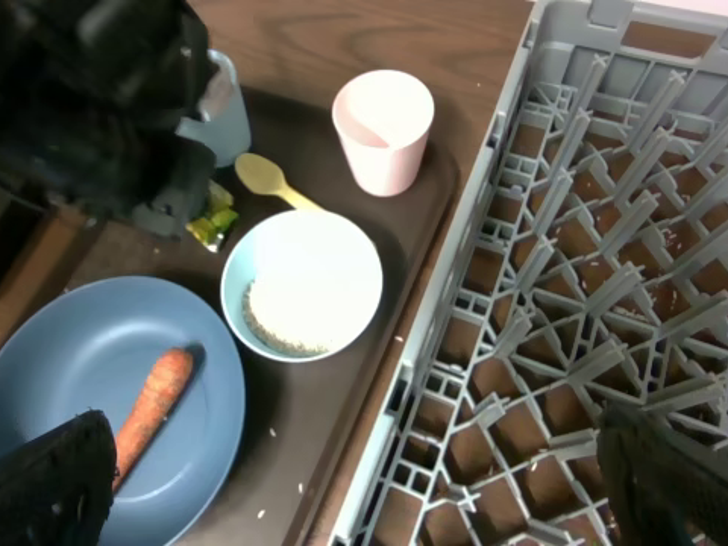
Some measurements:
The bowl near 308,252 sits 31 centimetres from the gripper's fingertips.
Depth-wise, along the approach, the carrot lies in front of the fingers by 22 centimetres.
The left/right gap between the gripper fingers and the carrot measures 13 centimetres left.
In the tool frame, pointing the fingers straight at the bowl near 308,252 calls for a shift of 3 centimetres left and 8 centimetres down.
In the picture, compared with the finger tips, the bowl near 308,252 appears higher.
